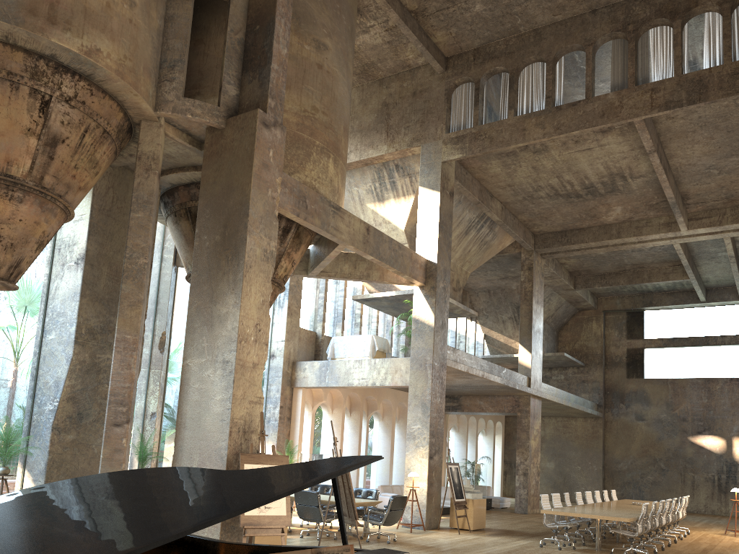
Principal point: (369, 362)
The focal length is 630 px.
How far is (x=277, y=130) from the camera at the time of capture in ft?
31.2

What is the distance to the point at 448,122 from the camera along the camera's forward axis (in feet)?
51.7

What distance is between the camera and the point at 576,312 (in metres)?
29.7

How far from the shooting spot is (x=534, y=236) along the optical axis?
853 inches

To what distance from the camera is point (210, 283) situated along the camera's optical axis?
9.18m

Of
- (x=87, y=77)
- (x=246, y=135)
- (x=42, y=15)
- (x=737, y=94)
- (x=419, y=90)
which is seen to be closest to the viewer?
(x=42, y=15)

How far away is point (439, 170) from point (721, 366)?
4536 centimetres

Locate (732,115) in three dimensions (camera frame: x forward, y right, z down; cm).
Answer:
(1380, 789, -538)

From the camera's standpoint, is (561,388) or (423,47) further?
(561,388)

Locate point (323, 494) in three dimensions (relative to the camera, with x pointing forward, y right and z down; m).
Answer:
(14.07, -1.02, 2.92)

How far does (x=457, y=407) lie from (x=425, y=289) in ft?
26.3

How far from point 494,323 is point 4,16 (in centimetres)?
2297

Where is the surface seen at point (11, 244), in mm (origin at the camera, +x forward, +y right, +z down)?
(8595, -4856, -1597)

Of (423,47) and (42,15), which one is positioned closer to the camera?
(42,15)

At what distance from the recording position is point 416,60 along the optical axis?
52.8 feet

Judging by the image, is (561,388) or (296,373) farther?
(561,388)

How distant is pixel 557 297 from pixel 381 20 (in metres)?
15.6

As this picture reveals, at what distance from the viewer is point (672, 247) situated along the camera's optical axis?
2214 centimetres

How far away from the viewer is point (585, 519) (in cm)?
1409

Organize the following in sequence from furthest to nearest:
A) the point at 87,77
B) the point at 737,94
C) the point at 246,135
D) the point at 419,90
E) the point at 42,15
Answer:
the point at 419,90 > the point at 737,94 > the point at 246,135 > the point at 87,77 > the point at 42,15

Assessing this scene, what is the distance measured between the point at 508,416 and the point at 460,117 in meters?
17.9

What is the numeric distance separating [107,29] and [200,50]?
3.56 m

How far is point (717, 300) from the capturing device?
2655 cm
